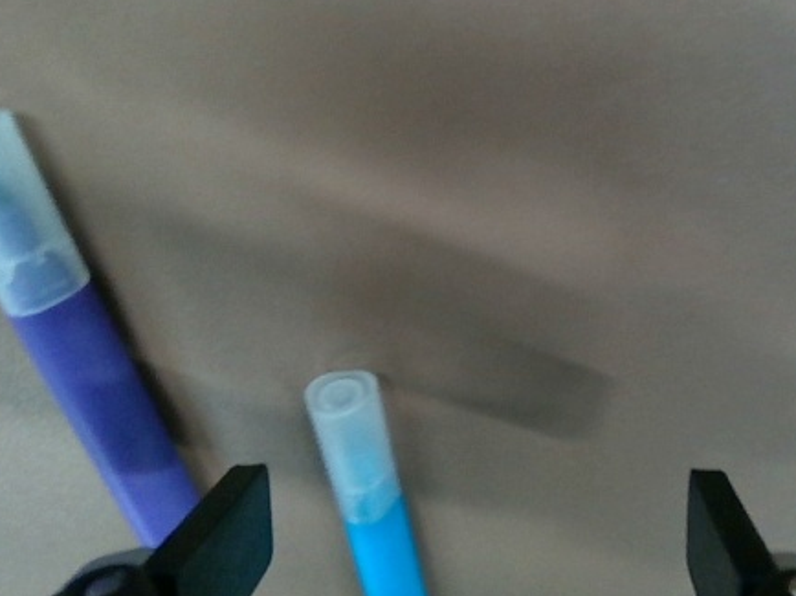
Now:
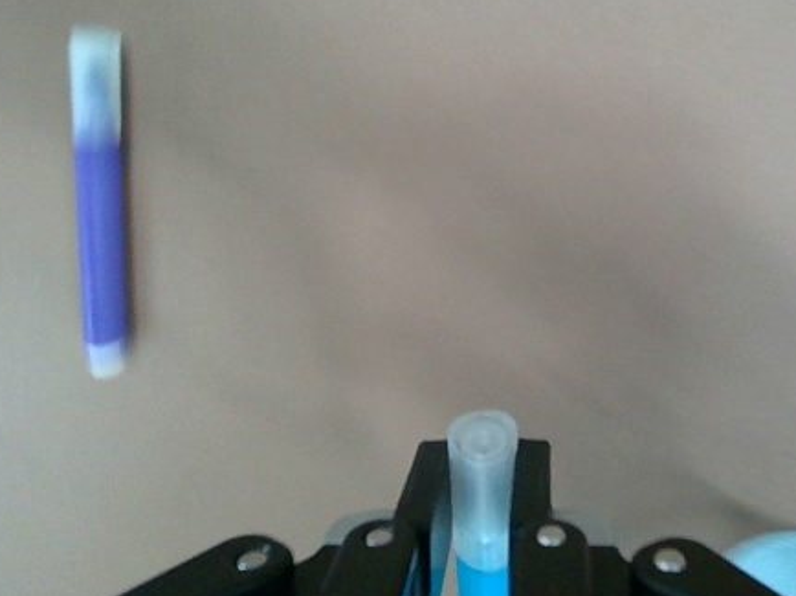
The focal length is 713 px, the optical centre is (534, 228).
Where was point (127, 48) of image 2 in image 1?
[31, 125]
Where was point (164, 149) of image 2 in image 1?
[172, 278]
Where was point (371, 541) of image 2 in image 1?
on the gripper
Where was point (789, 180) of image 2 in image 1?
out of view
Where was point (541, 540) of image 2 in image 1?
on the gripper
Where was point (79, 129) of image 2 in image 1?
[9, 299]
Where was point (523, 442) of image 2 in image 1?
on the gripper
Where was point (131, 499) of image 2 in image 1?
out of view
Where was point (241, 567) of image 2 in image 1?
on the gripper
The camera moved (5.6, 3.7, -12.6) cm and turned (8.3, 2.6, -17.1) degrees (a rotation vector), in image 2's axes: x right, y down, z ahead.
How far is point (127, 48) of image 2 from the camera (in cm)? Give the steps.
Match in image 1: (31, 125)
Lens distortion: small
With the camera's turn undone = (31, 125) rotated by (-8.3, -2.6, 17.1) degrees = (33, 77)
Parallax in x = 33 - 127 = -94 px
Pixels from centre = 33 - 534 = -501 px
Depth = (focal length · move right - pixels from centre · move ahead) / parallax = (713 · 5.6 - (-501) · (-12.6)) / (-94) = (3992.8 - 6312.6) / (-94) = -2319.8 / (-94) = 24.7 cm
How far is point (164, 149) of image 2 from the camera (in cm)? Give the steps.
Match in image 1: (172, 278)
Lens distortion: small
With the camera's turn undone = (172, 278) rotated by (-8.3, -2.6, 17.1) degrees = (113, 266)
Parallax in y = 266 - 149 = 117 px
Pixels from centre = 266 - 228 = 38 px
Depth = (focal length · move down - pixels from centre · move ahead) / parallax = (713 · 3.7 - 38 · (-12.6)) / 117 = (2638.1 - (-478.8)) / 117 = 3116.9 / 117 = 26.6 cm
